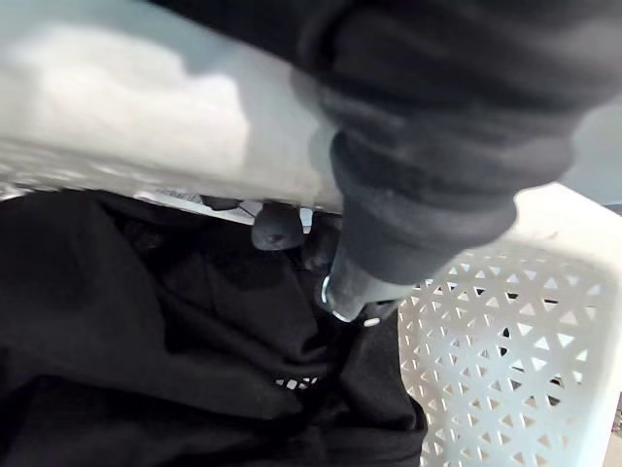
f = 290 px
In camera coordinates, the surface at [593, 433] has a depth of 0.128 m.
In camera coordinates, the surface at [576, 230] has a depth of 0.097 m.
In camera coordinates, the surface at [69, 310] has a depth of 0.111 m.
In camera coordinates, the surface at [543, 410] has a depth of 0.146 m.
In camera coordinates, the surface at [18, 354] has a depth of 0.111 m.
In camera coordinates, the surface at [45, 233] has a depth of 0.117 m.
